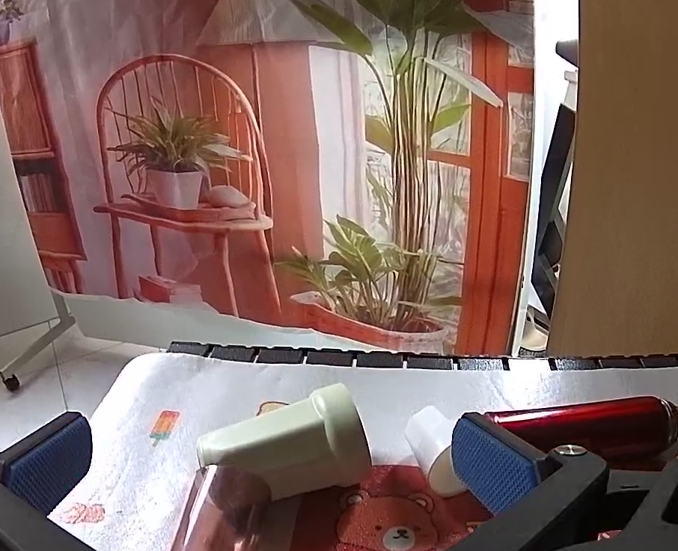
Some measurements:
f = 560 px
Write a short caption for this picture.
Gripper above a tabletop of toppled containers
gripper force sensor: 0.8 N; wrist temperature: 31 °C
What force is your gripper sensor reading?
0.8 N
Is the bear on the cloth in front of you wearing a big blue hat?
No, the bear's head is bare, with just its round ears showing.
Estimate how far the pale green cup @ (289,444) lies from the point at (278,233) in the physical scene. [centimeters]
They're about 71.9 centimetres apart.
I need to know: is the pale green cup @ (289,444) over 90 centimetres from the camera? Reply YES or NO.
NO
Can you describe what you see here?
Your two blue-padded gripper fingers reach over a patterned cloth with several containers lying on it, in front of a printed backdrop of a room with a chair and potted plants.
